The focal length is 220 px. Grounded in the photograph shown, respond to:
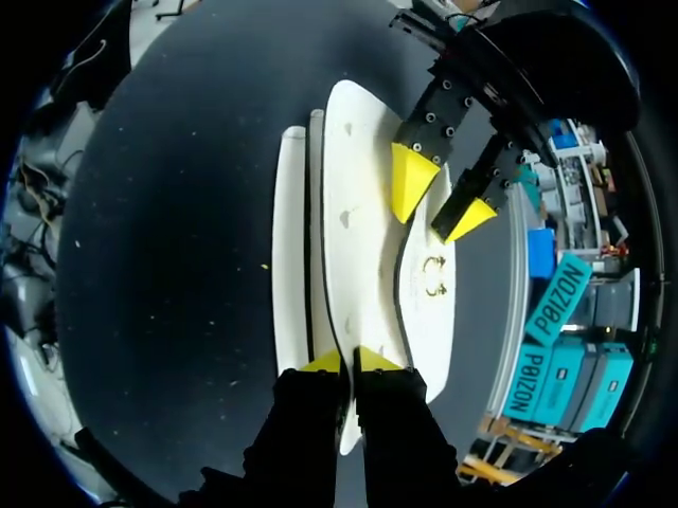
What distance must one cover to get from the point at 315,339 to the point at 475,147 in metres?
0.420

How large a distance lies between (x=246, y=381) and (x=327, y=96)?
219 mm

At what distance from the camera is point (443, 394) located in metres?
0.252

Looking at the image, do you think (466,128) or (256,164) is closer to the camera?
(256,164)

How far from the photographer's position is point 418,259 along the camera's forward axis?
0.143 meters

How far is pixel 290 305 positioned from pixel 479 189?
0.136m

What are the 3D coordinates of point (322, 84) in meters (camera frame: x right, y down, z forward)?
(-0.024, -0.153, 0.146)

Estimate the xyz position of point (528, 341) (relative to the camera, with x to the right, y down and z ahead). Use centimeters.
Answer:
(72.0, 31.8, 66.2)

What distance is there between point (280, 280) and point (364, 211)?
0.065 meters

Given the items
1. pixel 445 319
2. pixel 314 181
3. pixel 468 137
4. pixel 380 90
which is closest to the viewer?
pixel 314 181

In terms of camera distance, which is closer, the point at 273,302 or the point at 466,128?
the point at 273,302

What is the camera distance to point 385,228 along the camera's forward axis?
128mm

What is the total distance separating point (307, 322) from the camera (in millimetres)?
135

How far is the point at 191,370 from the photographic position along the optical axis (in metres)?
0.093

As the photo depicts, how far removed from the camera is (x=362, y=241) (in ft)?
0.371

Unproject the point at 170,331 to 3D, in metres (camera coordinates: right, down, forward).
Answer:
(-0.098, 0.037, 0.088)

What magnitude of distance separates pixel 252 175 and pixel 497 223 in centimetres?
43.9

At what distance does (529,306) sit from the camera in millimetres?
683

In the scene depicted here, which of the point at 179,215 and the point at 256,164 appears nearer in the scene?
the point at 179,215

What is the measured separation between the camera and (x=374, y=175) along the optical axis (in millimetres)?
120

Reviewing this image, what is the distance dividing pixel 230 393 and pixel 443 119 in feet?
0.644

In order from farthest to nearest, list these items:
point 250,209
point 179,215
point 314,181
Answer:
point 314,181, point 250,209, point 179,215

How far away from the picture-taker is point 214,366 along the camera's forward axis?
0.102m
